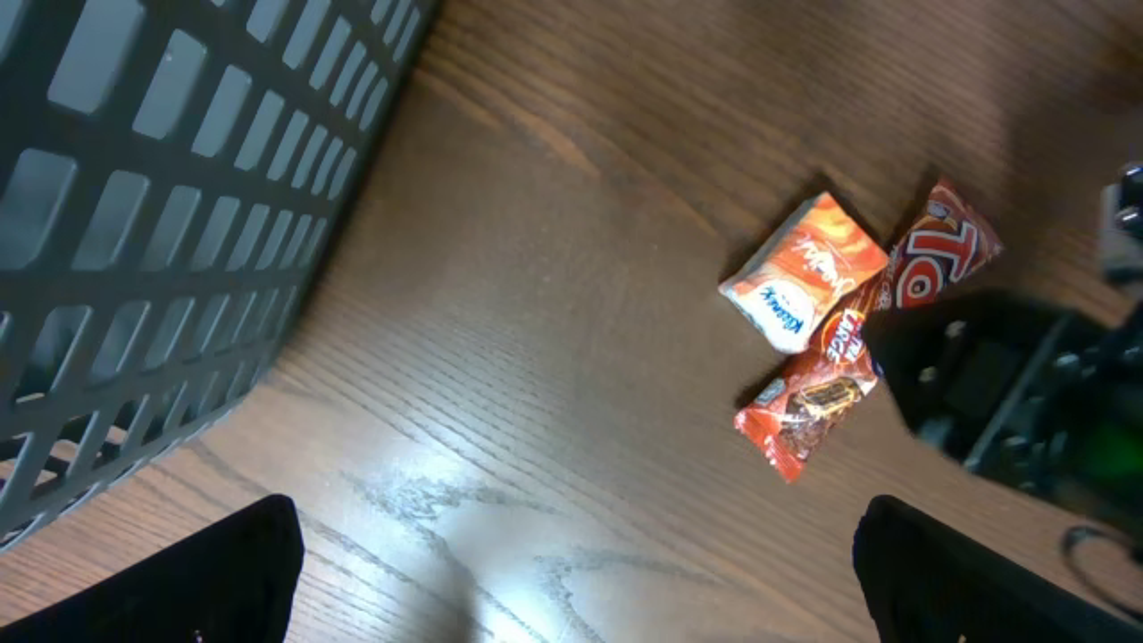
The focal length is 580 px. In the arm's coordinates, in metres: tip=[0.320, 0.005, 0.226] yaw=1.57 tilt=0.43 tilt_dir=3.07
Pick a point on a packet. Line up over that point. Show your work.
Packet: at (951, 242)
Where the gripper would land: (559, 369)
Error right in the picture ~ 0.204 m
Error up in the picture ~ 0.073 m
Picture right, in the arm's axes = (cos(yaw), sin(yaw)) = (cos(1.57), sin(1.57)) = (0.001, 1.000)
Picture up, in the arm's axes = (-sin(yaw), cos(yaw)) = (-1.000, 0.001)
Move = error right * picture right + error up * picture up = 0.204 * (0.001, 1.000) + 0.073 * (-1.000, 0.001) = (-0.073, 0.204) m
Target = tip + move = (0.320, 0.005) + (-0.073, 0.204) = (0.247, 0.209) m
Distance to move = sqrt((-0.073)**2 + 0.204**2) = 0.217 m
Lined up before the move (within 0.02 m)? 0.217 >= 0.02, so no
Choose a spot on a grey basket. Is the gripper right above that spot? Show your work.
Grey basket: at (197, 108)
Where the gripper would land: (559, 369)
Error right in the picture ~ -0.098 m
Error up in the picture ~ 0.088 m
Picture right, in the arm's axes = (cos(yaw), sin(yaw)) = (cos(1.57), sin(1.57)) = (0.001, 1.000)
Picture up, in the arm's axes = (-sin(yaw), cos(yaw)) = (-1.000, 0.001)
Move = error right * picture right + error up * picture up = -0.098 * (0.001, 1.000) + 0.088 * (-1.000, 0.001) = (-0.088, -0.098) m
Target = tip + move = (0.320, 0.005) + (-0.088, -0.098) = (0.232, -0.093) m
Distance to move = sqrt((-0.088)**2 + (-0.098)**2) = 0.132 m
Lined up (within 0.02 m)? 0.132 >= 0.02, so no
